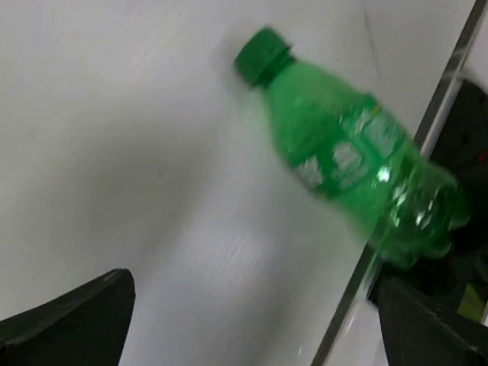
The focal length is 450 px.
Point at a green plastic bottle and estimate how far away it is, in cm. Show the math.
Location: (342, 143)
Edge pixels: (245, 46), (448, 250)
Apparent size = √((448 − 245)² + (250 − 46)²) = 288 px
Real size ≈ 16.5 cm
Depth = focal length × real size ÷ apparent size = 450 × 16.5 ÷ 288 = 25.8 cm
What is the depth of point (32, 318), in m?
0.101
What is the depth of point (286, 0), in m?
0.283
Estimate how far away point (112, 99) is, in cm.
22.7
